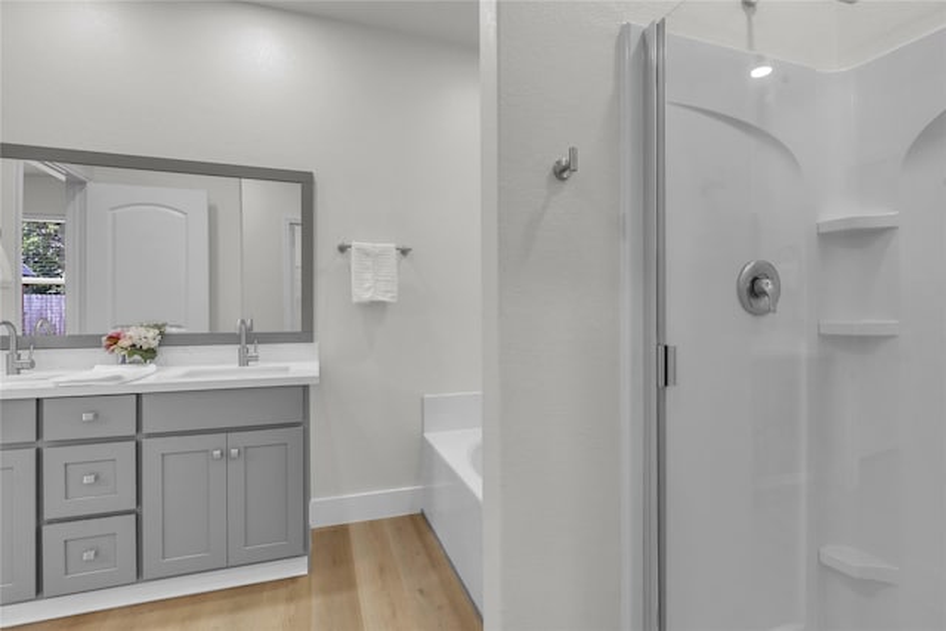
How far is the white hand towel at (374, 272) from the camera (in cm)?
251.8
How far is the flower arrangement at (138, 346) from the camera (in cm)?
213.5
